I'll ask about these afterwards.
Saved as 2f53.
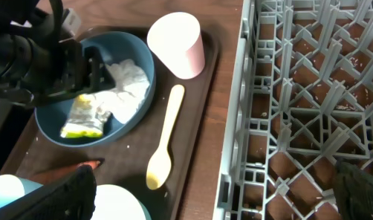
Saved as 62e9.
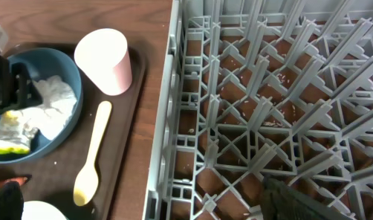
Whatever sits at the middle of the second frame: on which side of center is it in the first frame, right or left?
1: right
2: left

1

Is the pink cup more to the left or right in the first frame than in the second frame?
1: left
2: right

2

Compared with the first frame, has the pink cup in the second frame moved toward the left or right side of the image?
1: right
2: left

2

